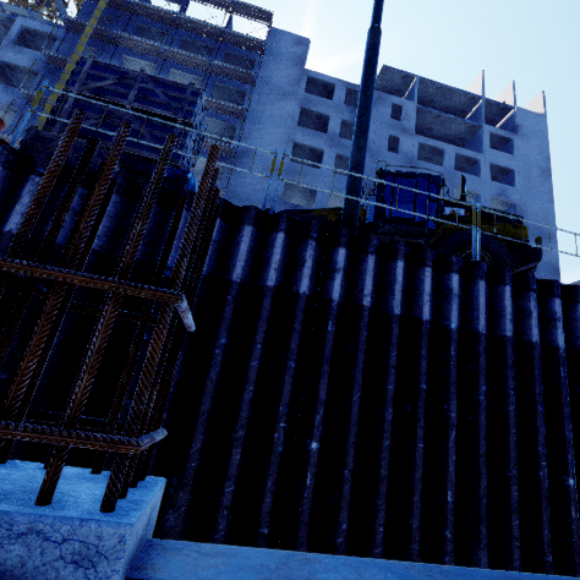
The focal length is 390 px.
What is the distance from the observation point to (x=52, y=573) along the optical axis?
95 centimetres

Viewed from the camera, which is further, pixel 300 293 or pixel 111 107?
pixel 111 107

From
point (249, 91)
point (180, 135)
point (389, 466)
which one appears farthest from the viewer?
point (249, 91)

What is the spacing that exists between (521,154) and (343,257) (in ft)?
140

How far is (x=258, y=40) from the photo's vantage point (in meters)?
34.8

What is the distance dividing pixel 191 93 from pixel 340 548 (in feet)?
25.9

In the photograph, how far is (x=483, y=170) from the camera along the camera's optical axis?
122 feet

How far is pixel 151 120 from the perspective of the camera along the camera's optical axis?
7.25 metres

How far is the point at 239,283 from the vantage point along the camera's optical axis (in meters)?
5.77

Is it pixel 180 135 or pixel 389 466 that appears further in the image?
pixel 180 135

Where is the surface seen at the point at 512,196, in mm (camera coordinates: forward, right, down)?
(36962, 22437, -9496)

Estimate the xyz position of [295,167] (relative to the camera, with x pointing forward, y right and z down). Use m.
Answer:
(33.86, 0.60, -10.95)

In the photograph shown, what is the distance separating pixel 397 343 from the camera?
19.3 ft

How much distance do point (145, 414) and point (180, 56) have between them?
39673mm

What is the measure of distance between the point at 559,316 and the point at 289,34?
4113 cm

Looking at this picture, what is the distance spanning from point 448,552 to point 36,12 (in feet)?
201

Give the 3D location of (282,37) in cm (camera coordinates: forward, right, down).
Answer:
(3754, -70, -2534)

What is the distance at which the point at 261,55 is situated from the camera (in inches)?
1353

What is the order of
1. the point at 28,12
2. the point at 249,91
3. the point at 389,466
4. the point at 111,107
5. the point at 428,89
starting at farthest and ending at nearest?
1. the point at 28,12
2. the point at 428,89
3. the point at 249,91
4. the point at 111,107
5. the point at 389,466

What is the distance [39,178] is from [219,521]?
514 cm

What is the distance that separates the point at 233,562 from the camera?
49.8 inches

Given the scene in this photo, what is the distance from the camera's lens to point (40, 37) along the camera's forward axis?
114 feet
